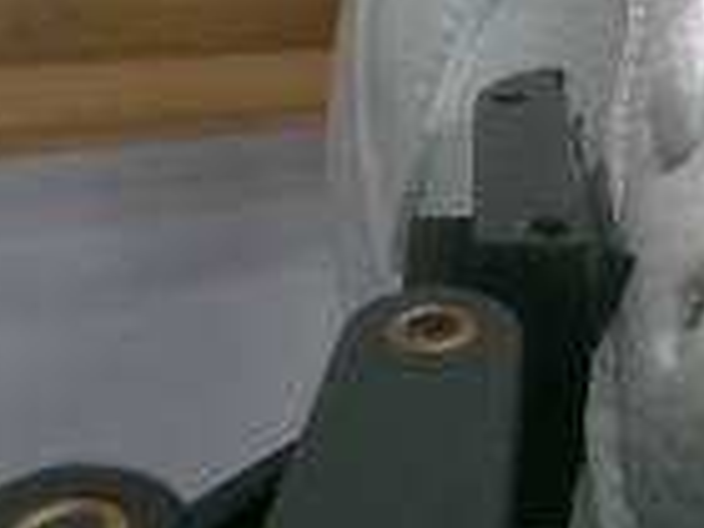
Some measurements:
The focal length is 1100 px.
Depth ordering question: point (x=188, y=138) in front of point (x=98, y=515) relative to the camera?
No
What's the range from the camera to point (x=67, y=440)?
22.6cm
I need to know which is nearer the camera, point (x=455, y=27) or point (x=153, y=32).
Point (x=455, y=27)
Need the farther of point (x=264, y=399) and point (x=274, y=37) from the camera.
Point (x=274, y=37)
